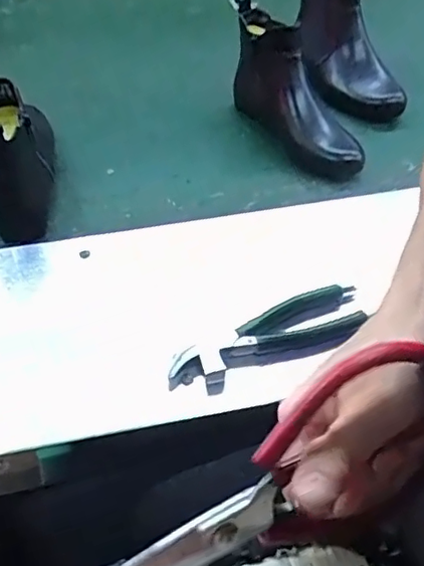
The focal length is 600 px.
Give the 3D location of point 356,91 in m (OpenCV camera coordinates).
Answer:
(0.201, -0.266, 0.842)

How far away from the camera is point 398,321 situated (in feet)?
0.98

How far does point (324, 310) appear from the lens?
1.788 feet

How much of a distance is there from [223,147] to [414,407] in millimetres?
569

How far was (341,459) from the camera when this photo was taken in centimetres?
24.8

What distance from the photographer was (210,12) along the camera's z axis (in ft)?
3.65

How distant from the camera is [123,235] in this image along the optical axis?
616mm

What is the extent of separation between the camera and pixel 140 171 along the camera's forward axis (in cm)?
74.4

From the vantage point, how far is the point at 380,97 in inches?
32.55

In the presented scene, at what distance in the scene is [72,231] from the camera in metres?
0.63

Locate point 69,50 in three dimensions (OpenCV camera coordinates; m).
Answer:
(-0.238, -0.389, 0.991)

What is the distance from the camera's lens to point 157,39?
1081 millimetres

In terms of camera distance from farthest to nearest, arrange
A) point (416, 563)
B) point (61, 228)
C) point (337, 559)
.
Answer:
point (61, 228) → point (416, 563) → point (337, 559)

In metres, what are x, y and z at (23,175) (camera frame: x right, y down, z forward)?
(-0.205, -0.117, 0.641)

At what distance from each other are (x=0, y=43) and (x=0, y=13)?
0.526 feet

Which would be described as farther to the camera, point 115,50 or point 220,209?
point 115,50

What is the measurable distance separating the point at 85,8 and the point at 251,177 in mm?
557

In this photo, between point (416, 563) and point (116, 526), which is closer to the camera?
point (416, 563)

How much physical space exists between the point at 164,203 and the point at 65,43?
465mm

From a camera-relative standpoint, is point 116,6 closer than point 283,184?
No

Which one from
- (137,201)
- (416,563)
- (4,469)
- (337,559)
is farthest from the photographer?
(137,201)

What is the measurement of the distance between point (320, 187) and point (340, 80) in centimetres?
22.3
